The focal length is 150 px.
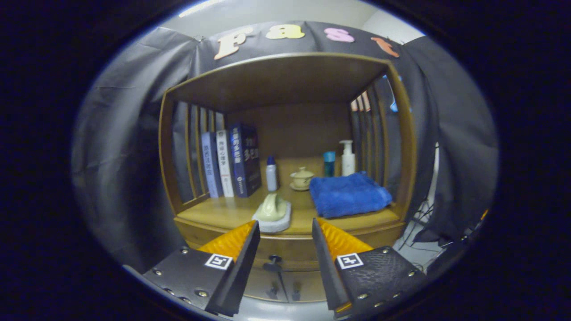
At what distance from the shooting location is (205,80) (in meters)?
0.249

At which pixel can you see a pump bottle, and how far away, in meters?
(347,158), 0.468 meters

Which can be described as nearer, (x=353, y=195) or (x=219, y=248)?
(x=219, y=248)

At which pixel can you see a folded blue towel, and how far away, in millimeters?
(348, 195), 288 millimeters

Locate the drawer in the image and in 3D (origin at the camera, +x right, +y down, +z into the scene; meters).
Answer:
(286, 252), at (-0.005, 0.189, 0.236)

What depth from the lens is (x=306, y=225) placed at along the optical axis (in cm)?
26.8

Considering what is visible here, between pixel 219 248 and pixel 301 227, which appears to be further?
pixel 301 227

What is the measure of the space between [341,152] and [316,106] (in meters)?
0.239

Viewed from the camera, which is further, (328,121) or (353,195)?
(328,121)

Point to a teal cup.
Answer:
(329, 163)

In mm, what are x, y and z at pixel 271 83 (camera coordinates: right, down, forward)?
(-48, -260, 335)

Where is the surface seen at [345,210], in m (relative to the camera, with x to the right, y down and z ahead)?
(0.113, 0.101, 0.265)

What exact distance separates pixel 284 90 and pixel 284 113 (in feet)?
0.537

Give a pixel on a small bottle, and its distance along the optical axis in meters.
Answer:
(271, 174), 0.493 meters

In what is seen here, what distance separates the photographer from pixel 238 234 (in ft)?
0.356

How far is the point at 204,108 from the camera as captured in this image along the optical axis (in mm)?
428

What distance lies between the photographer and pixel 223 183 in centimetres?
45.3

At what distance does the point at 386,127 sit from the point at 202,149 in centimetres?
54.8

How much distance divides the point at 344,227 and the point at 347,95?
1.557ft

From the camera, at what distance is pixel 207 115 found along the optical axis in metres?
0.442

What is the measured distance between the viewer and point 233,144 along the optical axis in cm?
43.0

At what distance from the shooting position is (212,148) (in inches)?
16.98

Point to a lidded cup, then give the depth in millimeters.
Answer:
(302, 178), 462 millimeters
